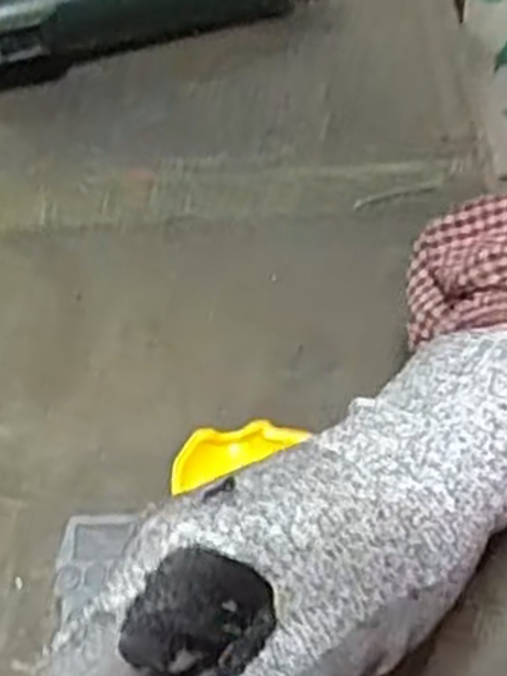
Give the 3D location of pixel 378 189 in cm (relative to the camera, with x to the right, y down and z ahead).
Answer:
(5.4, -6.6, 44.0)

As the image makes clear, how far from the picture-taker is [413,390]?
0.902 ft

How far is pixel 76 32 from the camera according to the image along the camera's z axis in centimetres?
47.4

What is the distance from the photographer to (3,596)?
332 mm

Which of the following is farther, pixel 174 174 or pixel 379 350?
pixel 174 174

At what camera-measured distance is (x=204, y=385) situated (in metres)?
0.384

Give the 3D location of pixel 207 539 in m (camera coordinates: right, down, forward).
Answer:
(-0.011, 0.048, 0.231)

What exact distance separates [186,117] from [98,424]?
170 mm

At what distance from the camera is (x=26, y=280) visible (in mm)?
408

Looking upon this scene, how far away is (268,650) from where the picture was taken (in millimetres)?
233

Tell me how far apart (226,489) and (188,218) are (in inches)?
7.98

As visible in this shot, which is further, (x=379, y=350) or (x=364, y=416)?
(x=379, y=350)

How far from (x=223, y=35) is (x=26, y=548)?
0.937 ft

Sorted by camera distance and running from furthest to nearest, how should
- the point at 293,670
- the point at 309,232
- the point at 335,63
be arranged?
the point at 335,63 > the point at 309,232 > the point at 293,670

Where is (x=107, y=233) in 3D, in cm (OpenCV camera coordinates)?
(-6.4, -4.5, 42.2)

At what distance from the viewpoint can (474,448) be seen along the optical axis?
0.256 metres

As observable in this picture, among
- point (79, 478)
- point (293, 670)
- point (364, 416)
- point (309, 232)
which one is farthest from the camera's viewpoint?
point (309, 232)

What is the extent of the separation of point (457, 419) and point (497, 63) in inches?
55.52

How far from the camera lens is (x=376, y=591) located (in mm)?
236

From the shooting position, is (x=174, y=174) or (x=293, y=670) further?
(x=174, y=174)

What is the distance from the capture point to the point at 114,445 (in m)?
0.368

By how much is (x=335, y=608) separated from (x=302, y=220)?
22.7cm

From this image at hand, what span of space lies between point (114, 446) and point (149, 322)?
0.057 m
